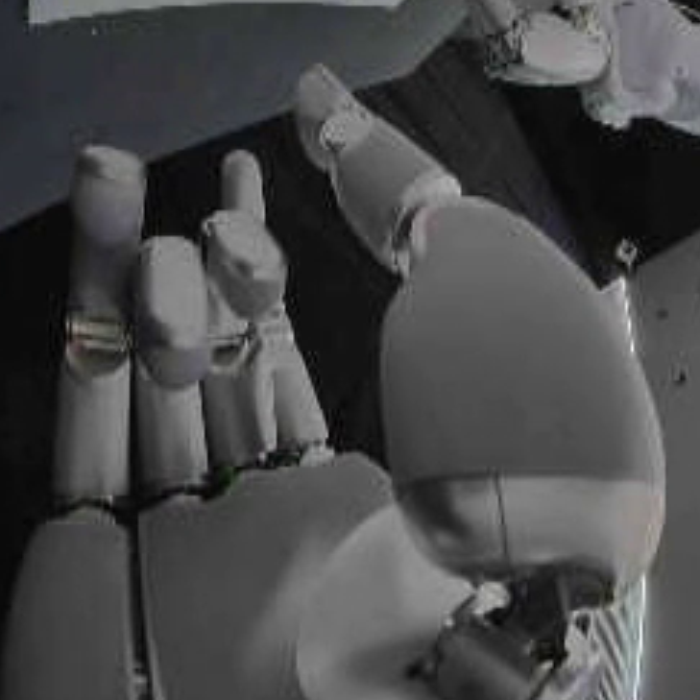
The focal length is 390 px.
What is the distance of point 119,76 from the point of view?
18.7cm

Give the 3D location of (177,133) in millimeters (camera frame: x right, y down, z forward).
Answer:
(-159, -152, 308)

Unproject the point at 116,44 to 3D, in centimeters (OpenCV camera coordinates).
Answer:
(-13.2, -13.0, 16.2)

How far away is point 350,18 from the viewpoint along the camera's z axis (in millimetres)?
345

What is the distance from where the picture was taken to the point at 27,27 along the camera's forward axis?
4.28 inches

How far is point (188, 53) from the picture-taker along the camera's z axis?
0.22 meters

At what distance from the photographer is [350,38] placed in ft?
1.29

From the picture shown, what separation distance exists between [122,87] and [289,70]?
210mm

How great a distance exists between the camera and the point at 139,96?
22.0cm

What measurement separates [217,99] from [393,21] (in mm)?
283

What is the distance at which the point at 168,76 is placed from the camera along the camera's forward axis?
225 millimetres

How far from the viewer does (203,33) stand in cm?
21.0

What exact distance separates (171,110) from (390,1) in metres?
0.27

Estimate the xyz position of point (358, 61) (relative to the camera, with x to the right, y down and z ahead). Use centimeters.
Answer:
(1.5, -33.0, 49.2)

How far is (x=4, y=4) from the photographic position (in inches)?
3.55
